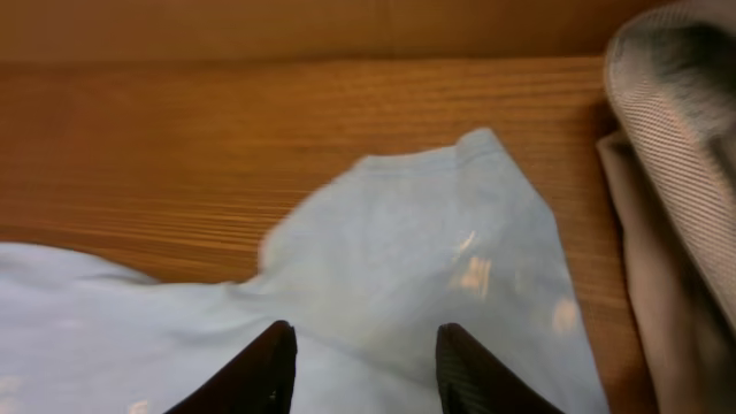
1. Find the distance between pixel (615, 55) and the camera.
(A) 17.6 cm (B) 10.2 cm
A
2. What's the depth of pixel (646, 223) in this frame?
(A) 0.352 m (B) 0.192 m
B
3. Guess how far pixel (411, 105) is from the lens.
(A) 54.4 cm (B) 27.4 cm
B
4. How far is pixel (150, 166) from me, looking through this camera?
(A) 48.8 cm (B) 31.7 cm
B
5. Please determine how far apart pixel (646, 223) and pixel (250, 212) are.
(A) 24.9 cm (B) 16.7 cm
A
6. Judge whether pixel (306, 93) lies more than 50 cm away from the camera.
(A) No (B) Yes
A
